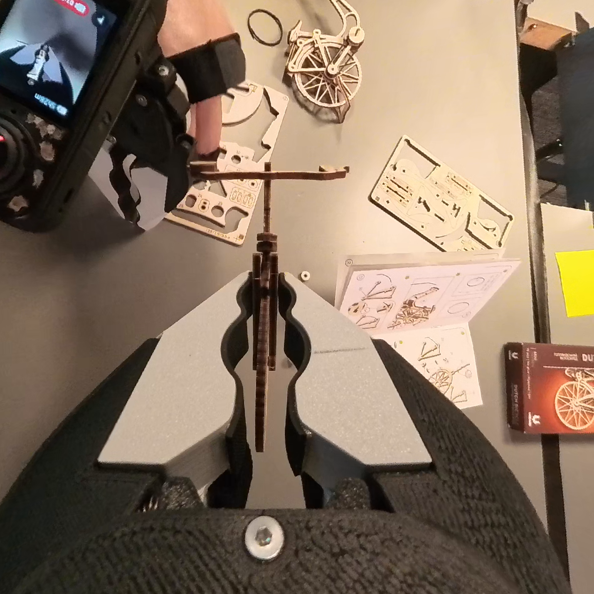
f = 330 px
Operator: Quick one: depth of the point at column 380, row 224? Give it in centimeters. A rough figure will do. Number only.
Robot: 37
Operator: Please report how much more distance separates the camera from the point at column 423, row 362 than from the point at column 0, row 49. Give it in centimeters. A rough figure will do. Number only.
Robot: 25
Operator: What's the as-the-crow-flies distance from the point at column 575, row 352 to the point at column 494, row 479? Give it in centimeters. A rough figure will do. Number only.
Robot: 43
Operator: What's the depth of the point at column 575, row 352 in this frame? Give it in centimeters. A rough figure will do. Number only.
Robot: 40
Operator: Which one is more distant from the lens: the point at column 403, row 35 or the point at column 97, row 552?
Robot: point at column 403, row 35
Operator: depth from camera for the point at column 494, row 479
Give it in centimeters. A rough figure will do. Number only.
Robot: 6
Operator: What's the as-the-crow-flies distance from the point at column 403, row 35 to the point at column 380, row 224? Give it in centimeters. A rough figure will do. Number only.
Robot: 24
